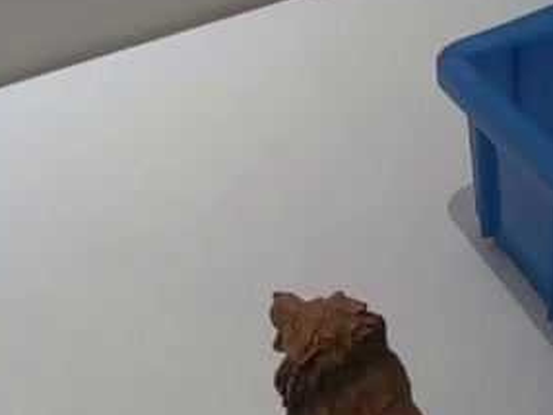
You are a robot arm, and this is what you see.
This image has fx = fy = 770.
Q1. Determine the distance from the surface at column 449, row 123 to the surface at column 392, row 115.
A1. The segment joining the surface at column 449, row 123 and the surface at column 392, row 115 has a length of 2.7 centimeters.

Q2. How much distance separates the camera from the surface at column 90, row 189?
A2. The range from the camera to the surface at column 90, row 189 is 35.6 centimeters.

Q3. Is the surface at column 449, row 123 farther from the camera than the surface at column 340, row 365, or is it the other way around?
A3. For the surface at column 449, row 123 versus the surface at column 340, row 365, the deeper object is the surface at column 449, row 123.

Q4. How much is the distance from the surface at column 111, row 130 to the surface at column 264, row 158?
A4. The surface at column 111, row 130 and the surface at column 264, row 158 are 8.4 centimeters apart.

